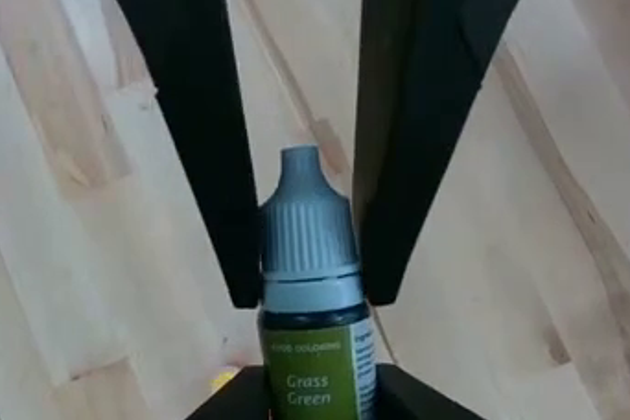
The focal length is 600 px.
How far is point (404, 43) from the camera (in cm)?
7.8
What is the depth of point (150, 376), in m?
0.33
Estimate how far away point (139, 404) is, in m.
0.33
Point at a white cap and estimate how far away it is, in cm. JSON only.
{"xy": [308, 244], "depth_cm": 8.9}
